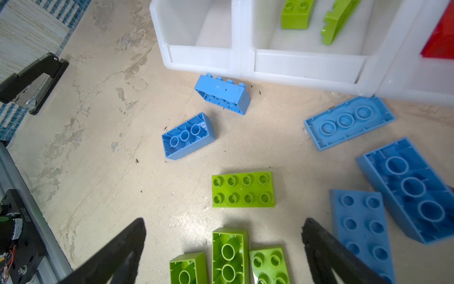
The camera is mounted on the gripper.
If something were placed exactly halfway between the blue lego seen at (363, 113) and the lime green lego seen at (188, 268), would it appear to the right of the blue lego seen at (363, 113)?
no
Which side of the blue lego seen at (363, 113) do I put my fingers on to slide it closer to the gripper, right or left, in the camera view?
right
